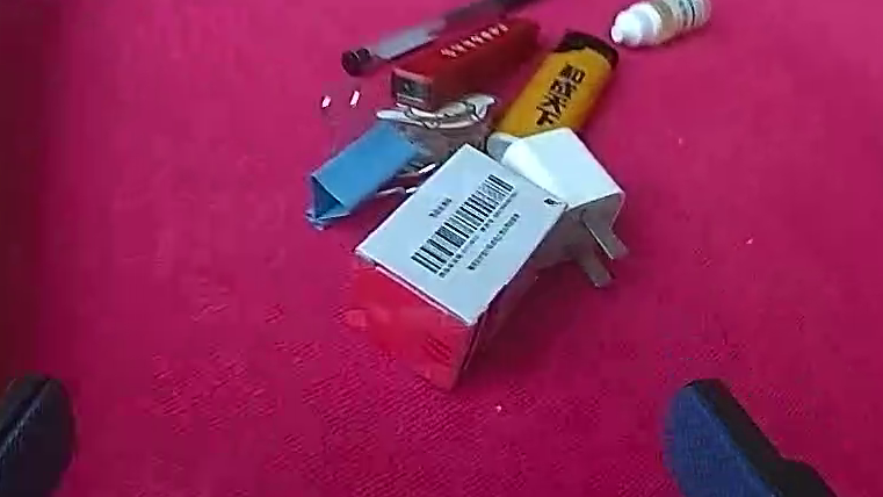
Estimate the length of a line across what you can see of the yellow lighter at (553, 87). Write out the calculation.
Real size ≈ 2.5 cm
Opposite edges: (533, 73), (591, 115)
Size in pixels = sqrt((591 - 533)^2 + (115 - 73)^2) = 72 px
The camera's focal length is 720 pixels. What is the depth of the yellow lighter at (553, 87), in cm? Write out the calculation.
Distance = focal length * real size / size in pixels = 720 * 2.5 / 72 = 25.0 cm
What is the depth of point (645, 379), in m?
0.179
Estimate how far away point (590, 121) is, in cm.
25.1
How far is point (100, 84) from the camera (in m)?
0.240
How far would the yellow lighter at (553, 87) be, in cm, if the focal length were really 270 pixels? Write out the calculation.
Distance = focal length * real size / size in pixels = 270 * 2.5 / 72 = 9.4 cm
